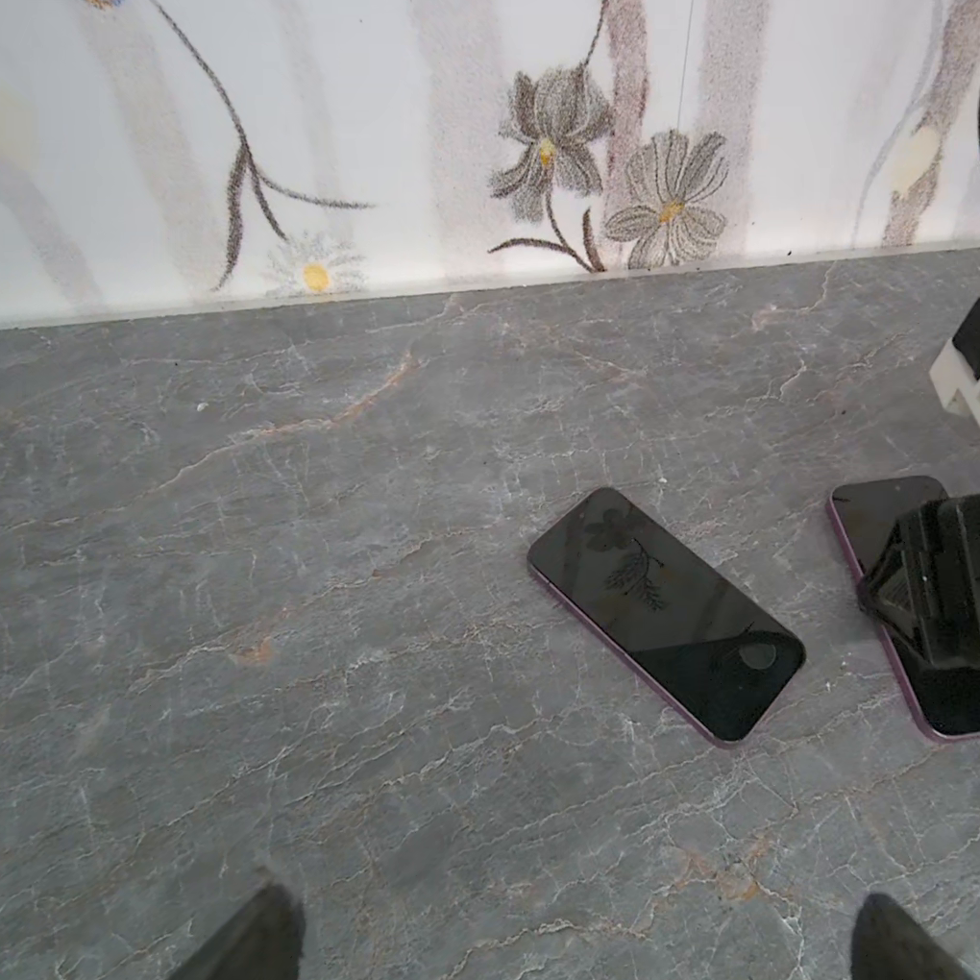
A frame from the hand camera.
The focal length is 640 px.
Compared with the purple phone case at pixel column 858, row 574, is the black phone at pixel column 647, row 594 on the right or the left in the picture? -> Left.
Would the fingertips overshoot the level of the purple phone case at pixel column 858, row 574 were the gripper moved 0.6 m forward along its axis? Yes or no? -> Yes.
